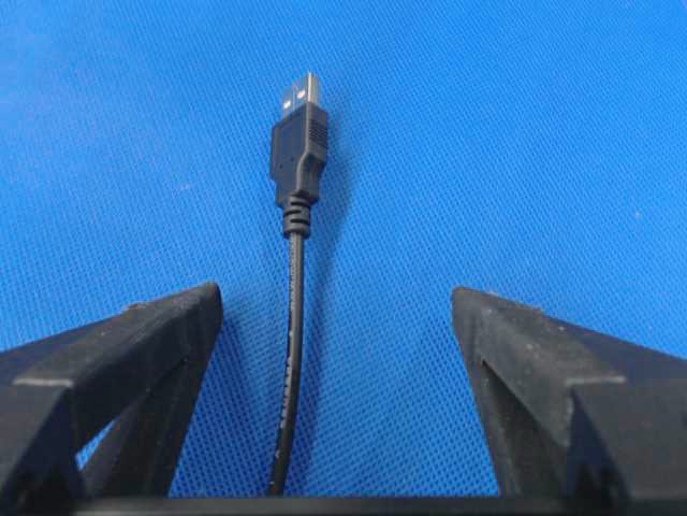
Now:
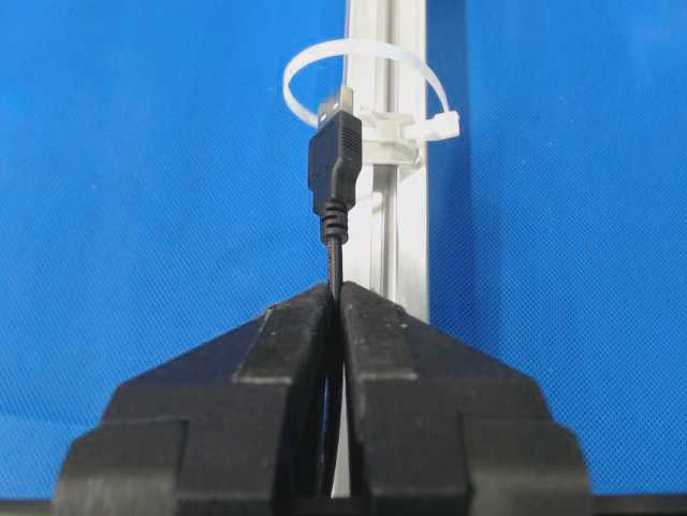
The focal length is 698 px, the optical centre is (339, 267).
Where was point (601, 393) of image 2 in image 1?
out of view
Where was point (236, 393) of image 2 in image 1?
on the gripper
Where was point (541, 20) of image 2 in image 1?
out of view
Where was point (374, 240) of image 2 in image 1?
out of view
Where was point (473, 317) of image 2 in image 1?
out of view
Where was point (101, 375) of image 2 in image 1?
out of view
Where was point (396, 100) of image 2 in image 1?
out of view
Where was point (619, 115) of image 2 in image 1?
out of view
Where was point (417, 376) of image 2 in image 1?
on the gripper
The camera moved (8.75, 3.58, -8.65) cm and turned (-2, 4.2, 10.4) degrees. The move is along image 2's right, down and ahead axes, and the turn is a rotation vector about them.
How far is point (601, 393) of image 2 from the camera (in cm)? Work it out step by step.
Same point in image 1: out of view, so can't triangulate
Depth by eye ≈ 23.5 cm
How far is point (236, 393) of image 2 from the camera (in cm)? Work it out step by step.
Same point in image 1: it moves with the camera, so can't triangulate
Depth by eye ≈ 9.3 cm
